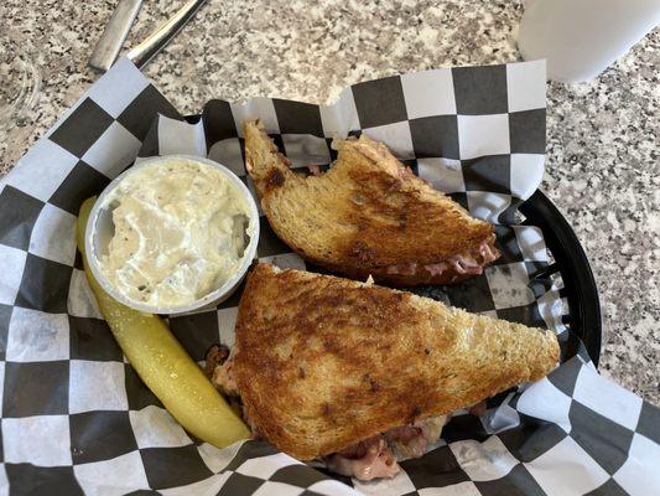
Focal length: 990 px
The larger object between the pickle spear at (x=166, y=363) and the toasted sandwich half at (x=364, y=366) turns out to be the toasted sandwich half.
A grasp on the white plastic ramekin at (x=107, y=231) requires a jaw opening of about 3.0 inches.
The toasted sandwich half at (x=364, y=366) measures 3.2 inches across.
